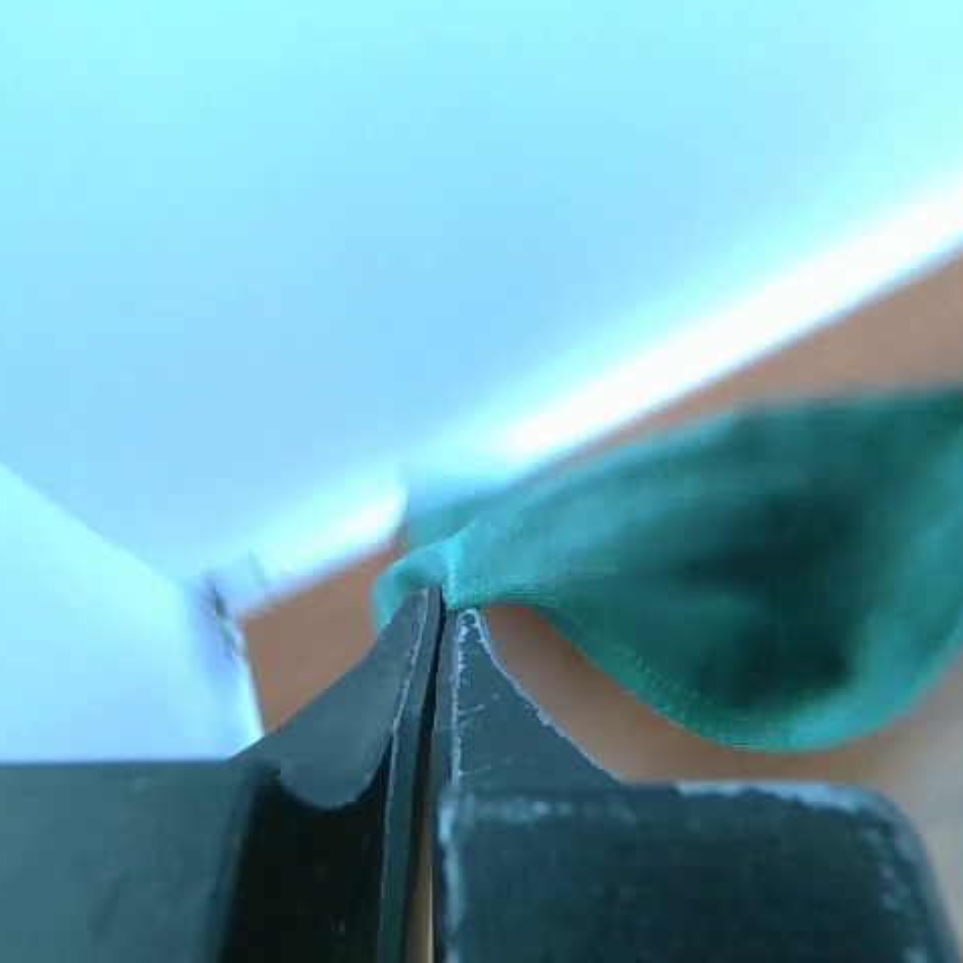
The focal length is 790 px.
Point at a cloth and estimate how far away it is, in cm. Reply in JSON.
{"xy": [772, 570], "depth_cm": 50.6}
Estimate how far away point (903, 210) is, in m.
0.61
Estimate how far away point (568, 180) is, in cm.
48.4
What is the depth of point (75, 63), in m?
0.35
